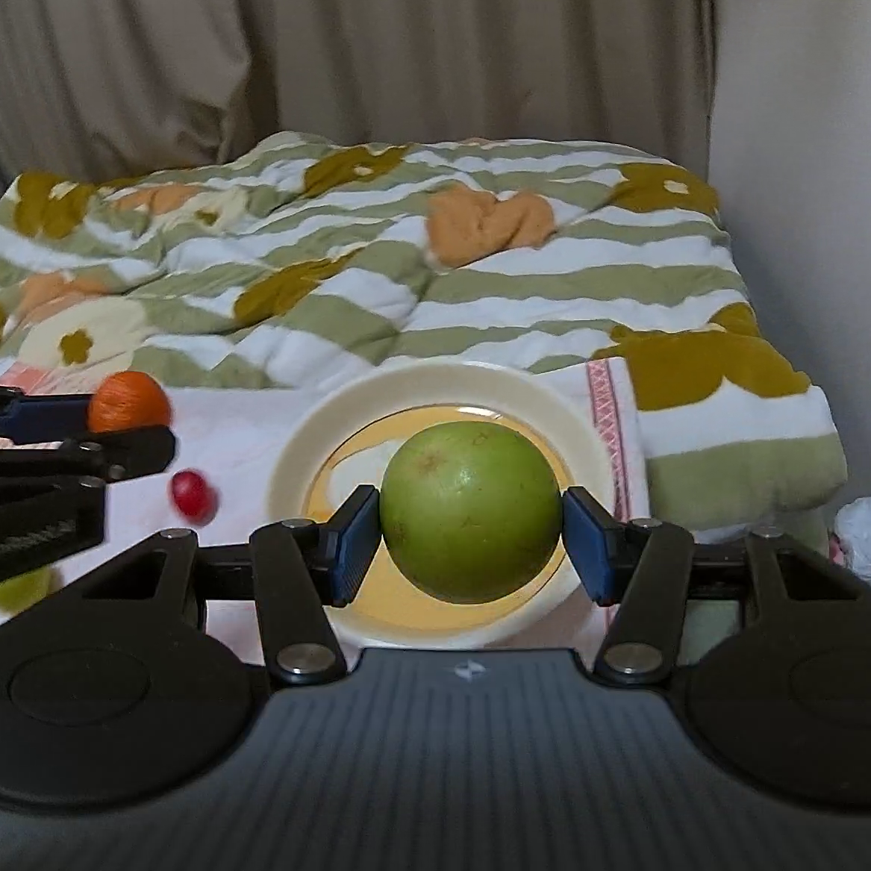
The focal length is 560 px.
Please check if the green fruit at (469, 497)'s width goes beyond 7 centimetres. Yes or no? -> No
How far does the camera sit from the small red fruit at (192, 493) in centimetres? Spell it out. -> Thirty-three centimetres
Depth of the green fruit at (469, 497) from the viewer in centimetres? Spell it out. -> Thirteen centimetres
